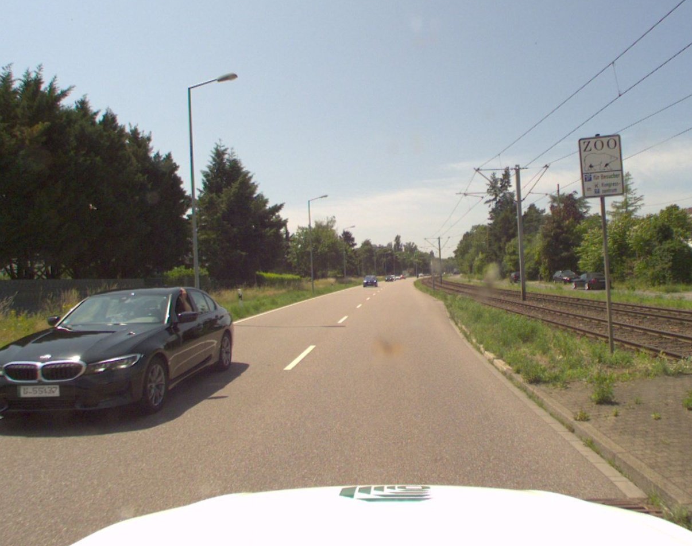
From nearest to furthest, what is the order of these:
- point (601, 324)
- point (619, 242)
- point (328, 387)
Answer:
point (328, 387) → point (601, 324) → point (619, 242)

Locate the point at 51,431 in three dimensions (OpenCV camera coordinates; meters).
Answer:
(-3.10, 1.66, 6.10)

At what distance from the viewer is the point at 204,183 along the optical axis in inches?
2348

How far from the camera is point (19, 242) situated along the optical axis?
2358cm

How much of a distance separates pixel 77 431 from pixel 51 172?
21747 mm

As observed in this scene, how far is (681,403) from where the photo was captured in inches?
213

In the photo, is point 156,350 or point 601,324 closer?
point 156,350

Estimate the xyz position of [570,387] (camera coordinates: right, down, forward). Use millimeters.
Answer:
(2810, 1408, 6763)

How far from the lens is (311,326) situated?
1770 cm

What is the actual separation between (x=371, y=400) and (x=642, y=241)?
37.7 metres

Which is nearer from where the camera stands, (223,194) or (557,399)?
(557,399)

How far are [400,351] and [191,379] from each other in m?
4.81

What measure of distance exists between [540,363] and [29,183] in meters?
22.0

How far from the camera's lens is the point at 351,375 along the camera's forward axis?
8666mm

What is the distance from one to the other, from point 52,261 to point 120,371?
26658 millimetres

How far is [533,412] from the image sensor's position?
20.3ft

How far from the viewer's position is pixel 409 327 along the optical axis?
54.8 ft

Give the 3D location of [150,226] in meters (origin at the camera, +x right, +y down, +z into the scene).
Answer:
(-11.17, -2.63, 32.99)

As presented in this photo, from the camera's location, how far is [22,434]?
19.5 feet

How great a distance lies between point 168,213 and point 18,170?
1308 cm

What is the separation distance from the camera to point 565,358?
7715 mm

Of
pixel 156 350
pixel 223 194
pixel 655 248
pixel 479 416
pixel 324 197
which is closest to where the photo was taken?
pixel 479 416

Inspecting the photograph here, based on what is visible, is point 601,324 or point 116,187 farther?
point 116,187
